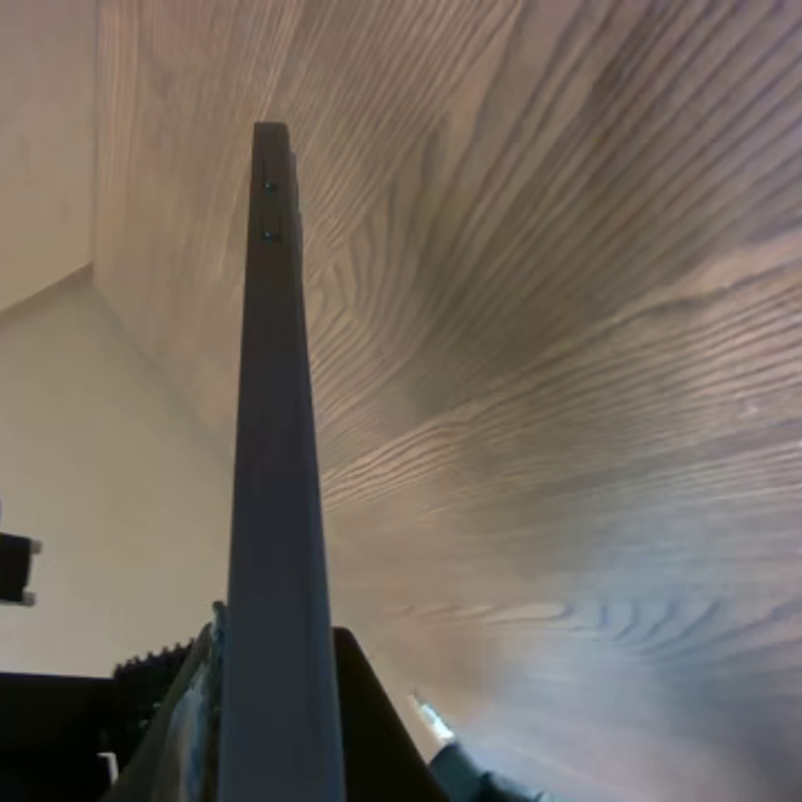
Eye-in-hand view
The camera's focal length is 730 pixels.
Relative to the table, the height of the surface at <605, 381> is 0.000 m.
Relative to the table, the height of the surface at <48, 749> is 0.279 m.
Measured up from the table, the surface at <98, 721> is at 0.265 m.
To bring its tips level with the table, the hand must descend 0.234 m.
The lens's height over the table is 0.250 m.
